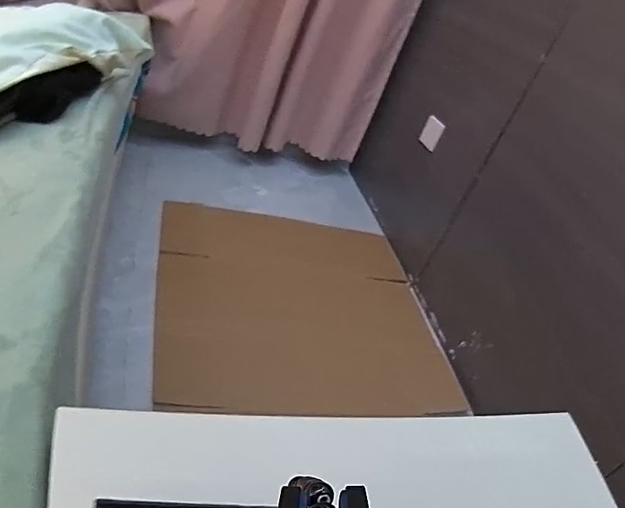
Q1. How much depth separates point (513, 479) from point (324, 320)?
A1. 0.79 m

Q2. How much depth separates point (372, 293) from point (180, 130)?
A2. 0.48 m

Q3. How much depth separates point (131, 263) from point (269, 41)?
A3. 0.35 m

